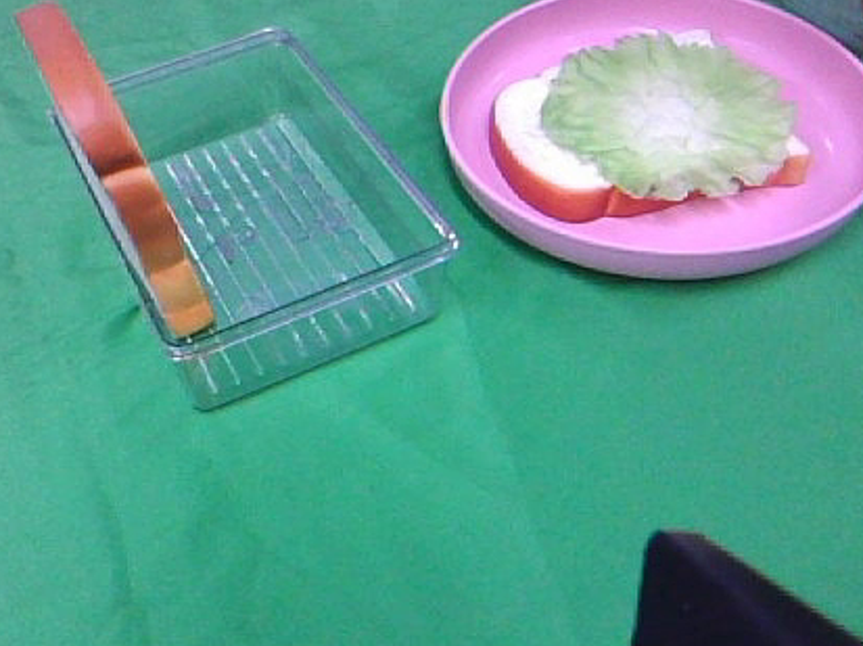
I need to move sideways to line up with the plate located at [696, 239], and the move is 7.4 in to the right.
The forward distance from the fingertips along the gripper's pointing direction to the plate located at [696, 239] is 14.3 in.
